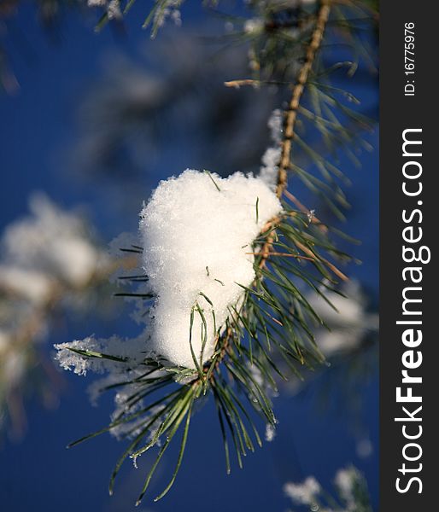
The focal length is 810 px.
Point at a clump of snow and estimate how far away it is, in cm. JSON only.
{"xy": [200, 257], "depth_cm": 32.2}
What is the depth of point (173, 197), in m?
0.335
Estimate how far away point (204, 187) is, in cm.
34.1
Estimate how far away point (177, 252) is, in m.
0.322
